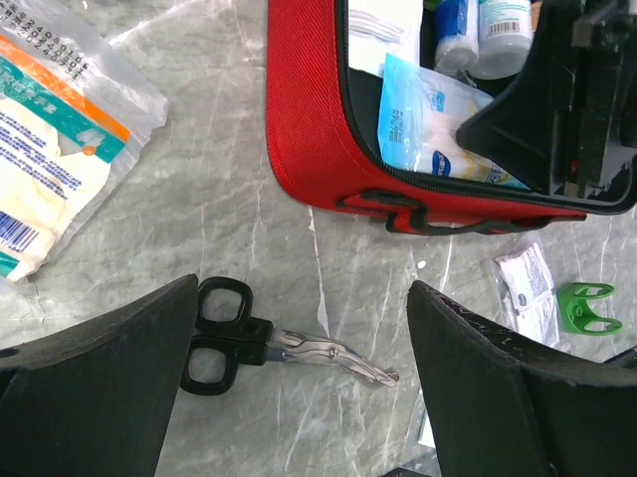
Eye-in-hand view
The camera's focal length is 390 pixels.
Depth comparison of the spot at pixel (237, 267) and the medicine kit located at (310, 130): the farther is the spot at pixel (237, 267).
